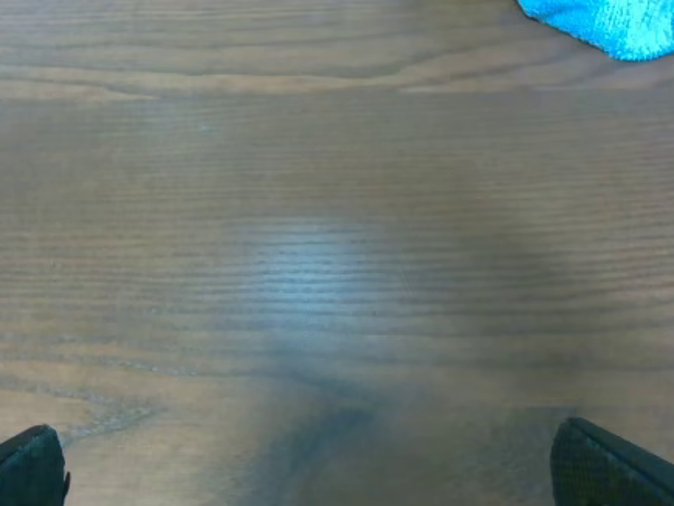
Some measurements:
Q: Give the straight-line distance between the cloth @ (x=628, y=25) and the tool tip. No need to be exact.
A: It measures 32 cm.
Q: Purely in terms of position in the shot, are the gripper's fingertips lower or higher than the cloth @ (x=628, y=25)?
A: In the shot, the gripper's fingertips appear lower than the cloth @ (x=628, y=25).
